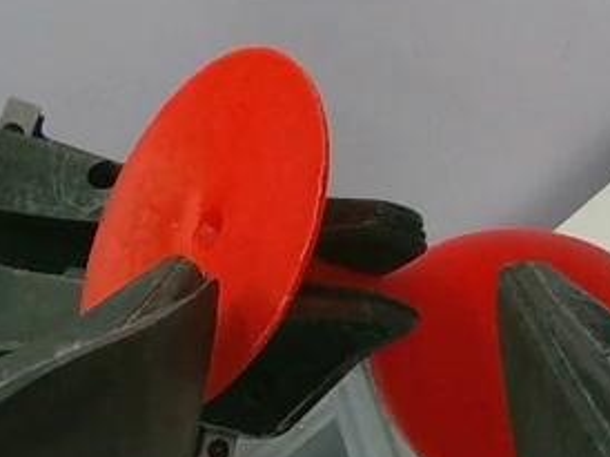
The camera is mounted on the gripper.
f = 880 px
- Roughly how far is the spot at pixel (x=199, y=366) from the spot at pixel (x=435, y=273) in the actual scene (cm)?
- Measured point to point, the spot at pixel (x=199, y=366) and the spot at pixel (x=435, y=273) are 9.0 cm apart.
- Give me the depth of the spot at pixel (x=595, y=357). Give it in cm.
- Along the camera's viewing axis, the spot at pixel (x=595, y=357) is 9.5 cm out.
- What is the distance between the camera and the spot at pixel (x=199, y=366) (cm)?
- Relative to the camera, the spot at pixel (x=199, y=366) sits at a depth of 14.1 cm.
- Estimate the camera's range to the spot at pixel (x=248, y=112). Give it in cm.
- Relative to the camera, the spot at pixel (x=248, y=112) sits at a depth of 16.9 cm.
